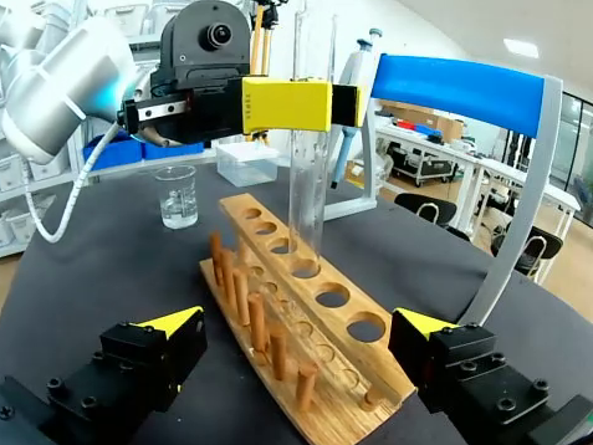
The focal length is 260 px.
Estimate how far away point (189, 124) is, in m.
0.162
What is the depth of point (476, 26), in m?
2.523
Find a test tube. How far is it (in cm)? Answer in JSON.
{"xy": [310, 146], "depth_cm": 12.9}
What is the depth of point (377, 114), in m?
2.100
